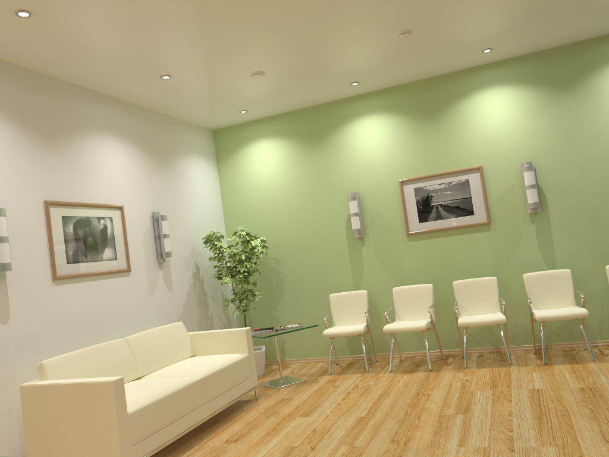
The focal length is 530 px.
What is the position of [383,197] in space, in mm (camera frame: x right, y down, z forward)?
(999, -393, 6637)

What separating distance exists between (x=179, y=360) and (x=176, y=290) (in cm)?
106

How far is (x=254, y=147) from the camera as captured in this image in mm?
7284

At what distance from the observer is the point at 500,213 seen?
614 cm

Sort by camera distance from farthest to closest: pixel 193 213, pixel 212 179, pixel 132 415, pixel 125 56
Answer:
1. pixel 212 179
2. pixel 193 213
3. pixel 125 56
4. pixel 132 415

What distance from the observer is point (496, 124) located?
6.15 m

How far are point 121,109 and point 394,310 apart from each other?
3.96 m

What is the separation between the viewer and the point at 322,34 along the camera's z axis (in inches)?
187

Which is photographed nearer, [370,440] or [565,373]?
[370,440]

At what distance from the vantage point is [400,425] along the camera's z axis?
411 cm

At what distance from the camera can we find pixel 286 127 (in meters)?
7.11

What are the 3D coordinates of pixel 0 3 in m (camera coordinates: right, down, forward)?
(-2.04, -1.51, 3.54)

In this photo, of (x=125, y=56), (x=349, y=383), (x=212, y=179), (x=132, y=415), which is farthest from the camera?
(x=212, y=179)

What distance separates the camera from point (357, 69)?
5.79 m

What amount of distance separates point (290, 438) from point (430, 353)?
9.25 ft

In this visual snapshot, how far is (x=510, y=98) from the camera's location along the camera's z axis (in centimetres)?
610

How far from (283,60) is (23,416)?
382 centimetres

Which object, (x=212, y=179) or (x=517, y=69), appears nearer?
(x=517, y=69)

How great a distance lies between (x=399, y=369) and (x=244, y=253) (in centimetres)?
249

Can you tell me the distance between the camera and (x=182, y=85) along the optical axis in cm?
555

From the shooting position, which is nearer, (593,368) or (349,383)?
(593,368)

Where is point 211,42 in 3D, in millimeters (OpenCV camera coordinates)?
(-811, -1619, 4594)

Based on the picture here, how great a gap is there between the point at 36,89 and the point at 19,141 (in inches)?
21.8
